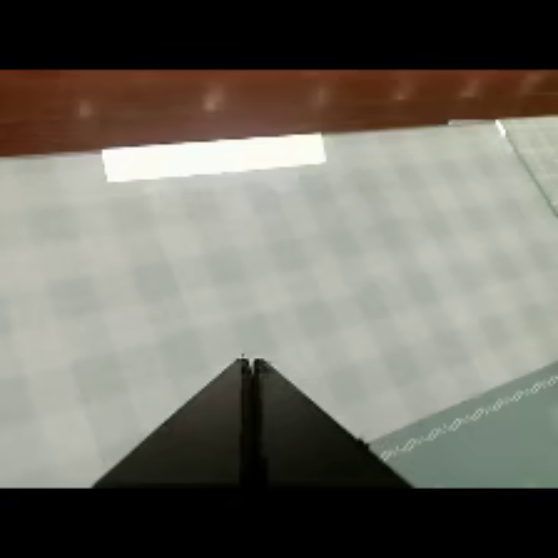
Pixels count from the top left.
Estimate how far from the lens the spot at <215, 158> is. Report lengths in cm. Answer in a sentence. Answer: Seen from the camera, the spot at <215, 158> lies at a depth of 64.8 cm.
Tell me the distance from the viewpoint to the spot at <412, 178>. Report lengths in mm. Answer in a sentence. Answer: The distance between the lens and the spot at <412, 178> is 761 mm.
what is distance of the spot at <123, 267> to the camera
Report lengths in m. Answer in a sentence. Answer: Looking through the camera, the spot at <123, 267> is about 0.550 m away.
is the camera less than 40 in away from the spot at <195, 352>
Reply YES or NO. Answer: YES
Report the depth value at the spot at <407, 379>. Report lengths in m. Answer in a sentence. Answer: The z-distance from the camera to the spot at <407, 379> is 0.621 m.
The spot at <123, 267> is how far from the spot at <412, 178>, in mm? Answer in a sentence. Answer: Between the spot at <412, 178> and the spot at <123, 267>, the distance is 401 mm.
